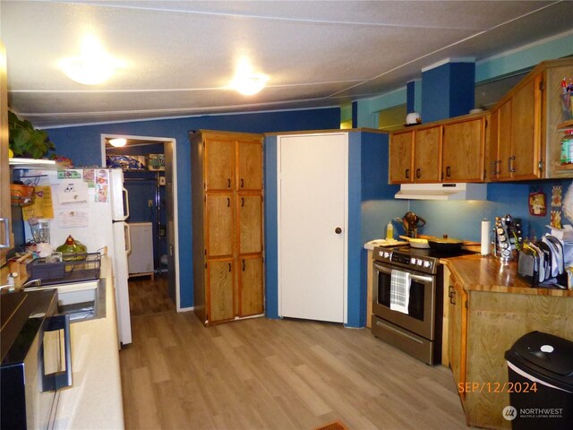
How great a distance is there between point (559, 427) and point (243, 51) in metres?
2.59

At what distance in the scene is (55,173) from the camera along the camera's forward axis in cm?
308

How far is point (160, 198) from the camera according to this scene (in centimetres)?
647

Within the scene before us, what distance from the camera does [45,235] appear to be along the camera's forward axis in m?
3.04

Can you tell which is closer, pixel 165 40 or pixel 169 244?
pixel 165 40

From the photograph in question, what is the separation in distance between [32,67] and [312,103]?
3305 millimetres

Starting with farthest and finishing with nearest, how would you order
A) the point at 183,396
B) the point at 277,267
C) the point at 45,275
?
the point at 277,267 > the point at 183,396 > the point at 45,275

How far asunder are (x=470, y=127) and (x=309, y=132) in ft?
5.15

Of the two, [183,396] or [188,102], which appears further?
[188,102]

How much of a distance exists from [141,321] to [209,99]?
8.60ft

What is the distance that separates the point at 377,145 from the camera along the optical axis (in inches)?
152

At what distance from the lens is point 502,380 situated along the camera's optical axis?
7.22ft

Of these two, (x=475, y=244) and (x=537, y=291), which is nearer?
(x=537, y=291)

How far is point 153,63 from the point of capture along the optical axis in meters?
2.18

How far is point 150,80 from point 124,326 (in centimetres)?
226

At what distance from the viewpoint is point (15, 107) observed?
114 inches

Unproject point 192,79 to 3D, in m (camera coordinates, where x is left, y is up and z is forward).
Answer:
(0.69, 1.01, 2.67)

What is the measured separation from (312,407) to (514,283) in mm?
1531

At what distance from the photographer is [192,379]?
9.42ft

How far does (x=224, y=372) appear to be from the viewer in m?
2.97

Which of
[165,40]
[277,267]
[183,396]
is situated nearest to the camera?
[165,40]

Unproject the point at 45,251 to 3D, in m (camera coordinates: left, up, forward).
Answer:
(1.90, -0.29, 2.84)

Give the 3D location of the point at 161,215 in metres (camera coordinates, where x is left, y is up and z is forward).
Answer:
(2.25, -0.01, 6.50)
